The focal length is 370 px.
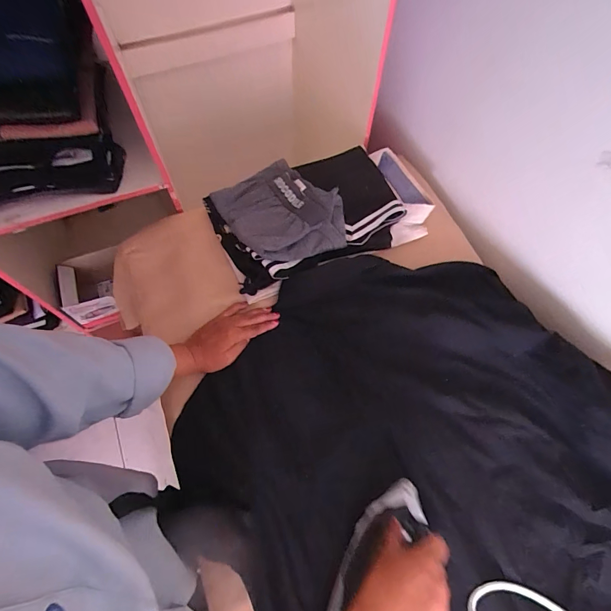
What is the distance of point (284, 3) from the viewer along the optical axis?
75.9 centimetres

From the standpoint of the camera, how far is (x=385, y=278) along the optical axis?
61.2 centimetres

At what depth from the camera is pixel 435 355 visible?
1.858ft

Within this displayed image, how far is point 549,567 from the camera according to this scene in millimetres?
461

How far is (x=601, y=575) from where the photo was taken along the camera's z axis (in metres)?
0.454

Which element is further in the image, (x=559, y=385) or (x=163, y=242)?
(x=163, y=242)

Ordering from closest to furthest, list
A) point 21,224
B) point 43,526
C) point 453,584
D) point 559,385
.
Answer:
point 43,526, point 453,584, point 559,385, point 21,224

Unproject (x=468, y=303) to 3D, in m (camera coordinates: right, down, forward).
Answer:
(0.261, -0.003, 0.587)

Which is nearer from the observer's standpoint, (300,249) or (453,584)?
(453,584)

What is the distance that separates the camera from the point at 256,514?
0.502 meters

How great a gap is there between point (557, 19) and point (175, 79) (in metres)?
0.805

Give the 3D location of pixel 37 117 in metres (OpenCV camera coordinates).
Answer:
(-0.364, -0.255, 0.497)

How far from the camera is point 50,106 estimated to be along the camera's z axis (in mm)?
489

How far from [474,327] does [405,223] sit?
0.226 metres

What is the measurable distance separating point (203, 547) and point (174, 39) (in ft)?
2.994

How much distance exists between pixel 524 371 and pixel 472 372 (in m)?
0.075

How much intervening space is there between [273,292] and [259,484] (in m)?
0.296

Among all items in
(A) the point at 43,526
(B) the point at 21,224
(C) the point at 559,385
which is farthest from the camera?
(B) the point at 21,224

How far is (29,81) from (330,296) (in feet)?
1.648

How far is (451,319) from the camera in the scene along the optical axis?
58.4cm

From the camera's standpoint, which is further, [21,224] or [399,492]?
[21,224]

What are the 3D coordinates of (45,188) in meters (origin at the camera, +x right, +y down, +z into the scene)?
(-0.421, -0.189, 0.592)

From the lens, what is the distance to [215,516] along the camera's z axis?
1.632ft
